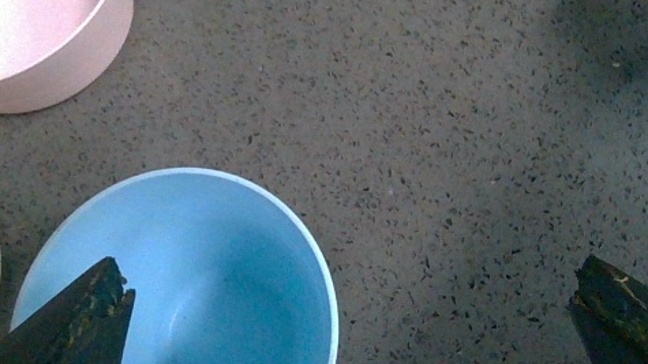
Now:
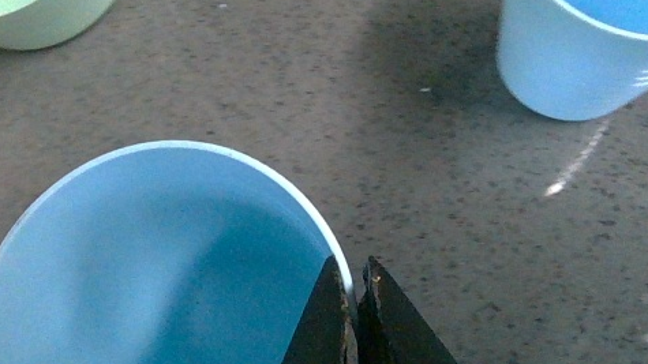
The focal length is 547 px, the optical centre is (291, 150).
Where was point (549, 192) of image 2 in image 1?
out of view
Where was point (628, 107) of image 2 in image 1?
out of view
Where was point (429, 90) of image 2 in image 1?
[619, 66]
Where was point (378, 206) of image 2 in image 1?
[554, 163]
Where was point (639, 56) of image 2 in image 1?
out of view
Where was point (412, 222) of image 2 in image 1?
[586, 186]
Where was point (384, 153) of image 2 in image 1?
[566, 114]
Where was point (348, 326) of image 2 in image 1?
on the gripper
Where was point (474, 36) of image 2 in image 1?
out of view
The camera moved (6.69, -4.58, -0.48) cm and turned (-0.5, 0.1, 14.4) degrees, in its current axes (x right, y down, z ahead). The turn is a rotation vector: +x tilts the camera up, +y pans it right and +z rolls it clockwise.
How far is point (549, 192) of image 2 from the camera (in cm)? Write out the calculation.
In image 1: out of view, so can't triangulate
Depth ≈ 21.4 cm
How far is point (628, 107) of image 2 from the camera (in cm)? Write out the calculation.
In image 1: out of view, so can't triangulate
Depth ≈ 22.1 cm
